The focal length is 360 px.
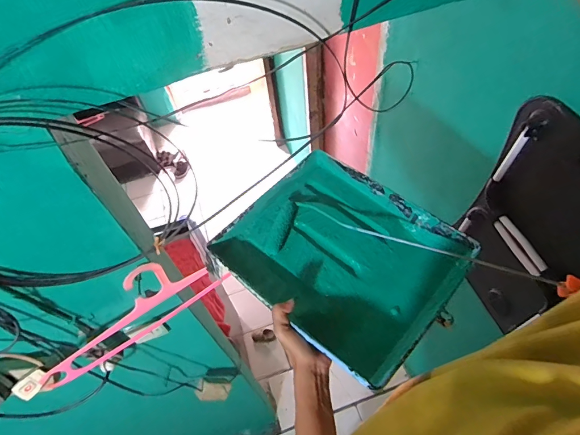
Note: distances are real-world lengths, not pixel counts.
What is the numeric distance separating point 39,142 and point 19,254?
9.08 inches

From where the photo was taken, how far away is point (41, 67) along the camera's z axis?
0.39 metres

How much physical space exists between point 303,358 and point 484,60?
76.7cm

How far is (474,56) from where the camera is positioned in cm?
85.1

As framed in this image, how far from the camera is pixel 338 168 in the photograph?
2.286 feet

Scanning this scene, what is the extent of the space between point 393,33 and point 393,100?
0.765ft

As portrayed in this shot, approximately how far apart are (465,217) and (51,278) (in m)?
0.96

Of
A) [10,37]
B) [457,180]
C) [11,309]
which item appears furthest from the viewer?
[457,180]

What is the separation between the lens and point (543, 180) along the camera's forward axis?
73.3 cm

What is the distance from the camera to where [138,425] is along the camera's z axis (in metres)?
1.94

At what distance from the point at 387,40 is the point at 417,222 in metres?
0.81

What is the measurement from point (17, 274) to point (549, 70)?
0.98 metres

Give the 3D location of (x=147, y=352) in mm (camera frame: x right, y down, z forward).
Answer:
(-384, 364, 977)

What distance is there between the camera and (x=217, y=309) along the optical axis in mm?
1574

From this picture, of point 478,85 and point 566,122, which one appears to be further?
point 478,85

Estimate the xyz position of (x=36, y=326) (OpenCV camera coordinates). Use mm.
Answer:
(-482, 207, 689)

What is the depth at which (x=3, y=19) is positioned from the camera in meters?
0.35

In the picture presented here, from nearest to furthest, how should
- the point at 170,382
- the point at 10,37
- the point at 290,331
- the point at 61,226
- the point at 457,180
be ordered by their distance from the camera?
the point at 10,37, the point at 290,331, the point at 61,226, the point at 170,382, the point at 457,180

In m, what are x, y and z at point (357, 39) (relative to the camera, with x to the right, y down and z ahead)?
(0.293, -0.777, 1.582)

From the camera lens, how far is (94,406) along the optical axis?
178.3cm

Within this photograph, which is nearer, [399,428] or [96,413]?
[399,428]

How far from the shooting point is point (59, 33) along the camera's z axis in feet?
1.23

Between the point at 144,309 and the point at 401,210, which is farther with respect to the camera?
the point at 144,309
